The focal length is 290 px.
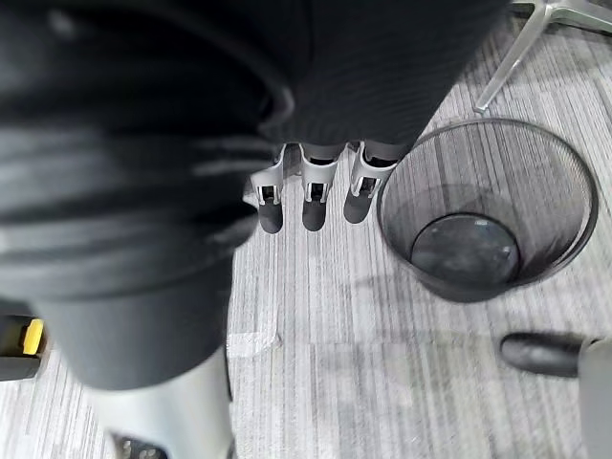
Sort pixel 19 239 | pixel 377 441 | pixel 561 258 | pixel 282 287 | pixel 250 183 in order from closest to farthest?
pixel 19 239 → pixel 250 183 → pixel 561 258 → pixel 377 441 → pixel 282 287

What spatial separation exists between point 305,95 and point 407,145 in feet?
0.14

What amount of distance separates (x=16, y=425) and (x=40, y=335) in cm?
43.7

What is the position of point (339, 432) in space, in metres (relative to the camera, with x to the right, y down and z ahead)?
(0.078, 0.350, 0.532)

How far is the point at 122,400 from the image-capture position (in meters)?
0.06

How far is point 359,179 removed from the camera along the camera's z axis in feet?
0.43

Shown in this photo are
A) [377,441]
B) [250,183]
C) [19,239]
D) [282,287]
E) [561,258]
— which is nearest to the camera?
[19,239]

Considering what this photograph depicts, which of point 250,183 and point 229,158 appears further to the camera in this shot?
point 250,183

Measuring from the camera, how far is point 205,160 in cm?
5.0

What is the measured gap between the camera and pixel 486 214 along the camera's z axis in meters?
0.53

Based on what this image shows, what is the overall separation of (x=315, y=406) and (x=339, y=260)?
11.43 inches

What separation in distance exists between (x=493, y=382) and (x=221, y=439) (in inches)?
21.72

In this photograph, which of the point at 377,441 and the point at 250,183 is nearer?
the point at 250,183

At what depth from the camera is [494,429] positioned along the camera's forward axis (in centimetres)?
45.2

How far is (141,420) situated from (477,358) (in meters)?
0.56

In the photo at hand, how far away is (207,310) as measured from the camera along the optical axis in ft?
0.20

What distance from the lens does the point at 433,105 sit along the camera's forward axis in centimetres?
7.0

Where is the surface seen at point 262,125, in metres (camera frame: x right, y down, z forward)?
(-0.007, -0.024, 0.059)

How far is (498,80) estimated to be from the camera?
571 millimetres

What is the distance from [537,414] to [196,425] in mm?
585

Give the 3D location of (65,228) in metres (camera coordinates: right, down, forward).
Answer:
(-0.036, -0.002, 0.044)

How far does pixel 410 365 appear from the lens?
1.696 ft

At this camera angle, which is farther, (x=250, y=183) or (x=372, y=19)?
(x=250, y=183)
